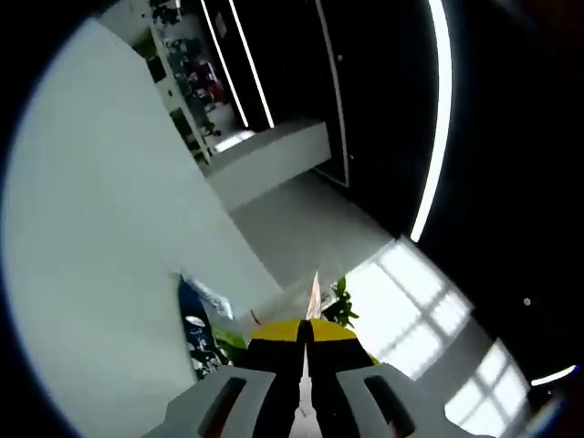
deeper object, the green leafy plant located at x=342, y=306 vs the dark blue printed packet located at x=196, y=333 - the green leafy plant
the spot at pixel x=334, y=184 range from camera - 3.63 m
camera-to-spot at pixel x=433, y=150 distance - 1.37 m
point-to-point distance the green leafy plant located at x=342, y=306–the spot at pixel x=433, y=150 - 1.58 m
